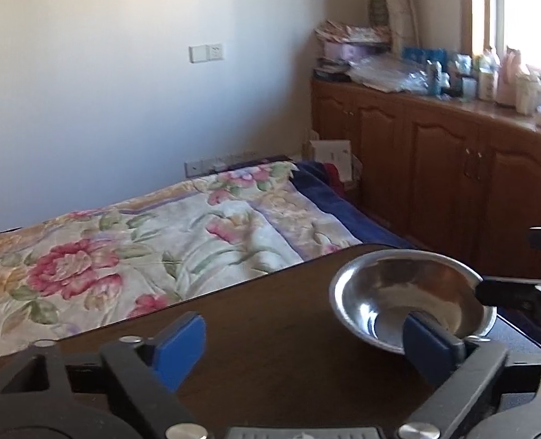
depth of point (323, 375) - 10.4 in
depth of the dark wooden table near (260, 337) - 12.0 in
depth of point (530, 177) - 39.6 in
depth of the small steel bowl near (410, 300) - 12.4 in
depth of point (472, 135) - 46.8 in
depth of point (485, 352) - 3.2 in
